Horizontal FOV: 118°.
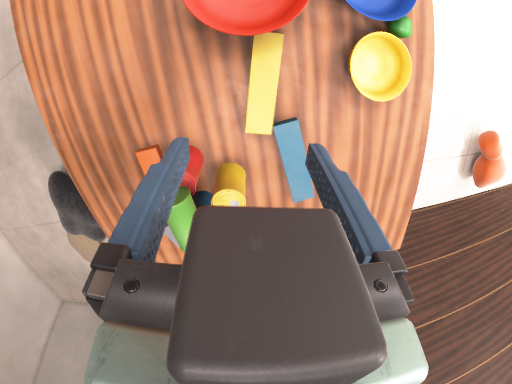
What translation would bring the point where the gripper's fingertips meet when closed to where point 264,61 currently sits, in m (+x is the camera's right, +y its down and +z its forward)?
(0.018, -0.170, 0.176)

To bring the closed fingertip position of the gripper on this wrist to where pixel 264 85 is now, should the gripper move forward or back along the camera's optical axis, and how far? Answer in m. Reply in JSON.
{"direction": "forward", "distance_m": 0.198}

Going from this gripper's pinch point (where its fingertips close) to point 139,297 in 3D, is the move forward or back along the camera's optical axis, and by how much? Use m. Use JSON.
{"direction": "back", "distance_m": 0.113}

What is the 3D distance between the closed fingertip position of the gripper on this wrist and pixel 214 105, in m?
0.267

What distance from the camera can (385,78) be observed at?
0.361m

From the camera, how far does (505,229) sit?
3.970 ft

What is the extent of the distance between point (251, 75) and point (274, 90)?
0.143 ft

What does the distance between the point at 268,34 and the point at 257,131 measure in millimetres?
162

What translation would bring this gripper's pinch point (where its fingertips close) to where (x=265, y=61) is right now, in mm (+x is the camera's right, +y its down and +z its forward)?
(19, -170, 176)

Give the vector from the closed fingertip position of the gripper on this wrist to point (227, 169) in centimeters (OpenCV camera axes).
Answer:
(-4.6, -1.2, 27.5)

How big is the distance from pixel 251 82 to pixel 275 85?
3.8 cm

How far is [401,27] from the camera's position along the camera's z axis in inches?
11.09

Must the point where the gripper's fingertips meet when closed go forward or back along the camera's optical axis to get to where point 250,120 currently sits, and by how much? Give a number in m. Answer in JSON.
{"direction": "forward", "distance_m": 0.231}

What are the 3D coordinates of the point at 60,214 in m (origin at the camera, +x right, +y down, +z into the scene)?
(-1.327, 0.153, 1.318)

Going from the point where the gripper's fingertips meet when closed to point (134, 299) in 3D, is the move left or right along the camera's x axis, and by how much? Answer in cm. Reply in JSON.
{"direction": "left", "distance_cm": 2.5}

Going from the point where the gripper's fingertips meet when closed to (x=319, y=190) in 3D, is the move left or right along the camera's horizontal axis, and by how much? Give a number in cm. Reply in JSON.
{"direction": "right", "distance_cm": 4.2}

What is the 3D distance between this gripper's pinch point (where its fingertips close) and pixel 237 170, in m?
0.281

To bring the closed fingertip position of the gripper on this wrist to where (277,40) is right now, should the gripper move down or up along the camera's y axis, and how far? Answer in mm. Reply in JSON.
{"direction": "up", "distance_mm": 198}

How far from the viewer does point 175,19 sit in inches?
12.10

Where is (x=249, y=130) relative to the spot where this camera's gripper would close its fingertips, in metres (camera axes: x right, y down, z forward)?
(-0.006, -0.075, 0.242)
